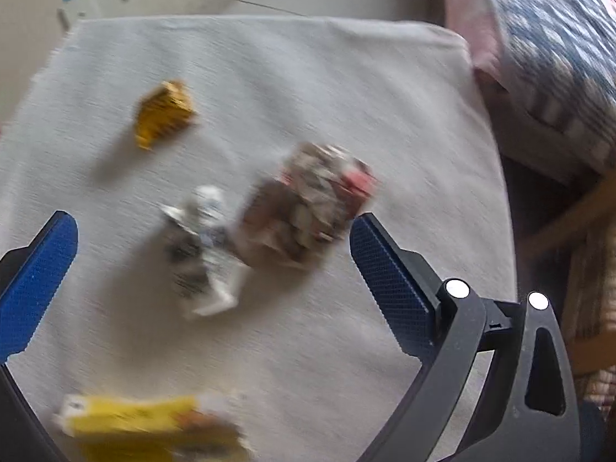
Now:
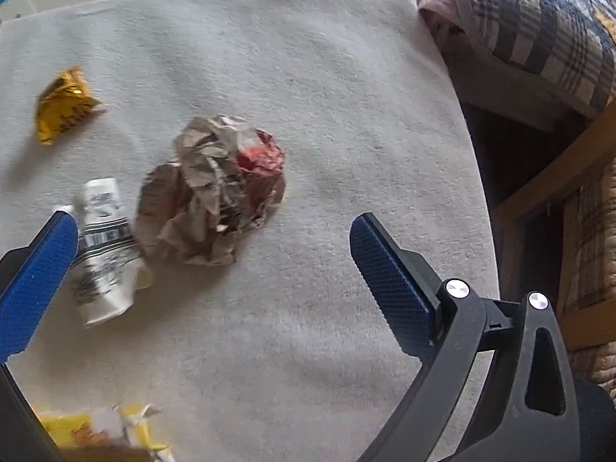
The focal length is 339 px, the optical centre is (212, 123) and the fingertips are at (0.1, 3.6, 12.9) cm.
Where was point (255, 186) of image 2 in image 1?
[355, 205]
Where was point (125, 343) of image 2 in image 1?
[212, 335]
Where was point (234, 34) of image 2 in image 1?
[318, 70]
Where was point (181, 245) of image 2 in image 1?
[281, 250]
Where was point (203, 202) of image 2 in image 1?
[318, 214]
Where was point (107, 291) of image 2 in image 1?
[218, 286]
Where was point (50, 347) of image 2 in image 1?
[134, 339]
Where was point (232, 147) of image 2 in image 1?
[338, 171]
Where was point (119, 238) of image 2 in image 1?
[223, 241]
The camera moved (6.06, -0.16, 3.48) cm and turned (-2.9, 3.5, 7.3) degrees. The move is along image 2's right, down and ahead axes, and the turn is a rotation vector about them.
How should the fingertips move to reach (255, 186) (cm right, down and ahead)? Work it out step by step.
In image 1: (355, 205)
Lens distortion: too large to triangulate
Depth by eye ≈ 17.3 cm
Right of the camera = (x - centre x) * depth / focal length = (255 - 212) * 17.3 / 339 = 2.2 cm
Down from the camera = (y - centre y) * depth / focal length = (186 - 123) * 17.3 / 339 = 3.2 cm
From the fingertips = (right, down, depth) - fingertips = (2.2, 3.2, 17.3) - (0.1, 3.6, 12.9) = (2.1, -0.4, 4.4) cm
Between the fingers? no
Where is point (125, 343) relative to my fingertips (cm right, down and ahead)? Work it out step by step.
In image 1: (212, 335)
Lens distortion: too large to triangulate
Depth by eye ≈ 17.7 cm
Right of the camera ≈ -5.6 cm
Down from the camera ≈ 14.0 cm
From the fingertips = (right, down, depth) - fingertips = (-5.6, 14.0, 17.7) - (0.1, 3.6, 12.9) = (-5.7, 10.4, 4.8) cm
Between the fingers? no
